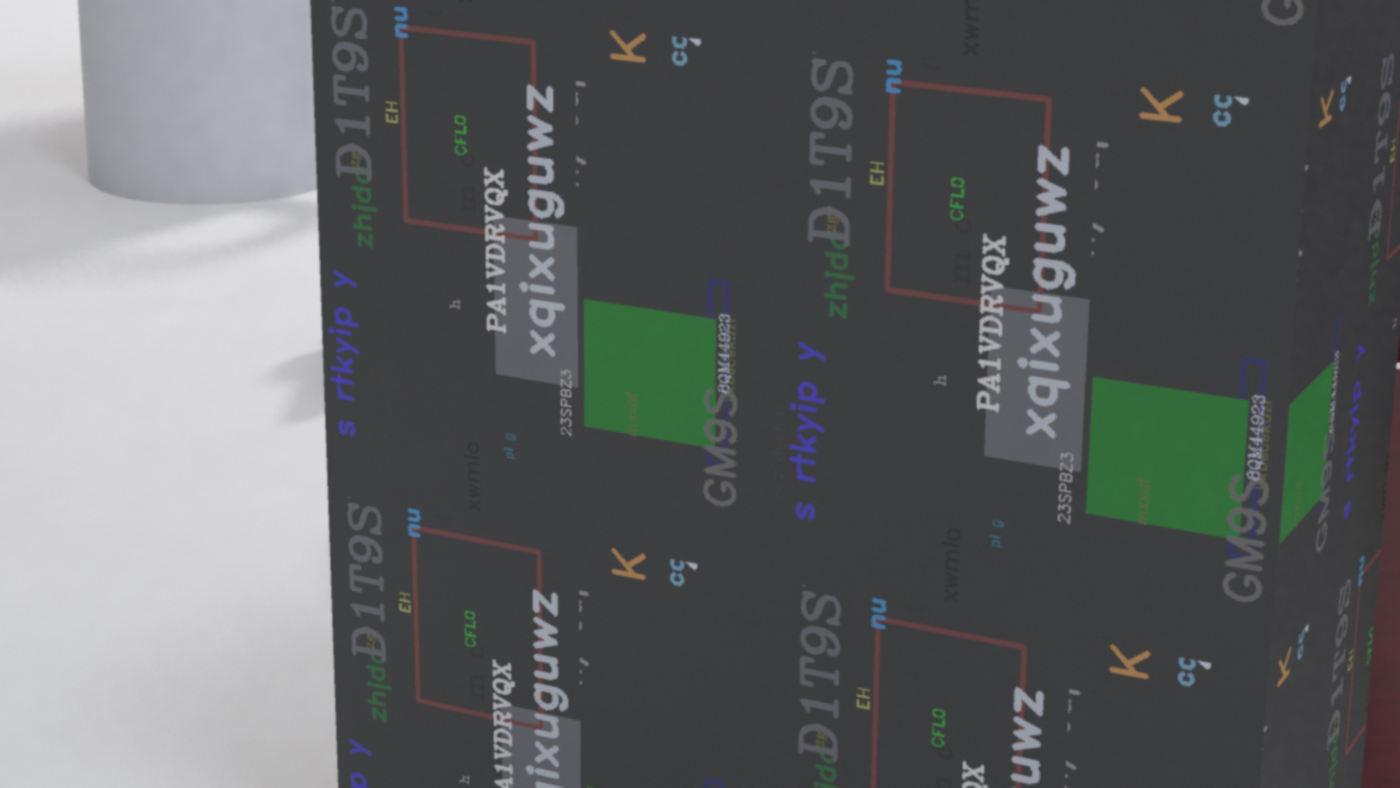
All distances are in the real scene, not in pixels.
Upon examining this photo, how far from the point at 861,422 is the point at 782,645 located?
39 mm

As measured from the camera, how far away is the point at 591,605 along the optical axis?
17.89 inches

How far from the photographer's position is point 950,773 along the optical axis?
0.434 meters

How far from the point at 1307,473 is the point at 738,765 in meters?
0.100

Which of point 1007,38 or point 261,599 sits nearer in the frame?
point 1007,38

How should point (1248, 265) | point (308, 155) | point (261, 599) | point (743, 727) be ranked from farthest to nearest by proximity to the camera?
point (308, 155) → point (261, 599) → point (743, 727) → point (1248, 265)

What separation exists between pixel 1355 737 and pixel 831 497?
0.324 feet

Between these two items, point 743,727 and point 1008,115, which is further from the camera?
point 743,727

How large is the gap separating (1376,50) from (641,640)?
0.463 feet

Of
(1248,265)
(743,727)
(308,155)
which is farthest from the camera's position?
(308,155)

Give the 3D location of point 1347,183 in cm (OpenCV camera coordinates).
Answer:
(8.9, -2.9, 40.5)

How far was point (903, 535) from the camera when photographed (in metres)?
0.426

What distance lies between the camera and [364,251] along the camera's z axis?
45.5 centimetres

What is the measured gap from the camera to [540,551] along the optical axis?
0.456m

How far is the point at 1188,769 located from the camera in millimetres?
415

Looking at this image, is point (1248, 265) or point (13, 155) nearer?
point (1248, 265)

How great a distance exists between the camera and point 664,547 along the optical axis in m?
0.445

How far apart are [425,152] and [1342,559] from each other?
0.494 feet

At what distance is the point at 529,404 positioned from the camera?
1.474 feet

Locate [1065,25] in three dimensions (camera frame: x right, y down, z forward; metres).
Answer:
(0.049, -0.049, 0.393)

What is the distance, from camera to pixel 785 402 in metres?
0.429

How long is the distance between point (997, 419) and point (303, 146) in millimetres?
548

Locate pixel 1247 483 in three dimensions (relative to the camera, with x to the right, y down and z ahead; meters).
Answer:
(0.074, 0.012, 0.399)
